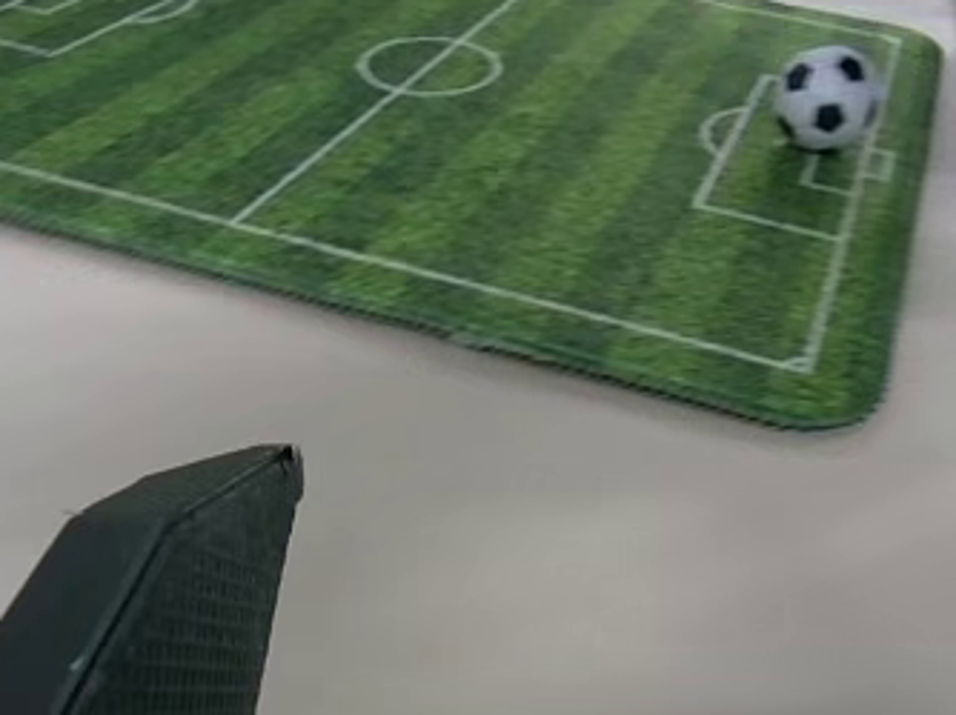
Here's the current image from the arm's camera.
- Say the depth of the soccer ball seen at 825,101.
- approx. 23.7 cm
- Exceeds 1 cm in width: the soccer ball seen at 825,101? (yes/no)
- yes
